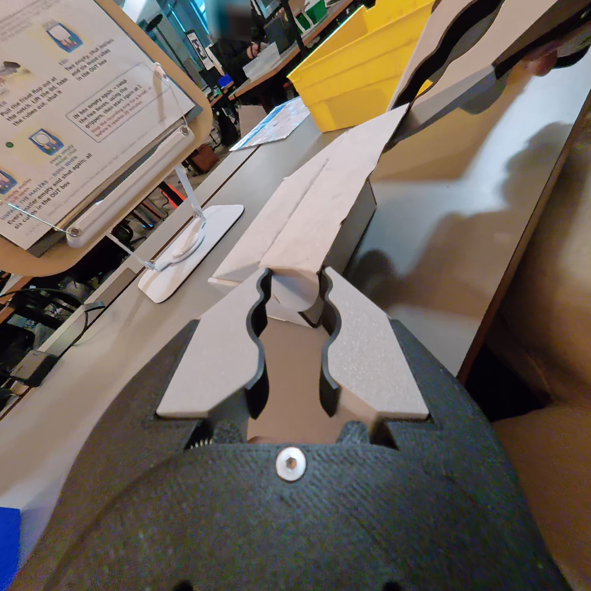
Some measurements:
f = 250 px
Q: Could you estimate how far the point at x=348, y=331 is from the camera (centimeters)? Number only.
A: 8.9
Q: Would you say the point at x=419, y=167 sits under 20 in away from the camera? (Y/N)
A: Y.
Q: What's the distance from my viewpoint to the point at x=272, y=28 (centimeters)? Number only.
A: 213.2
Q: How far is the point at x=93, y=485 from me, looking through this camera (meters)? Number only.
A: 0.050
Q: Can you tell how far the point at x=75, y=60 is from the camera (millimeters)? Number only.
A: 296
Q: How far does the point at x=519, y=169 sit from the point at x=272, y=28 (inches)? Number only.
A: 116.0
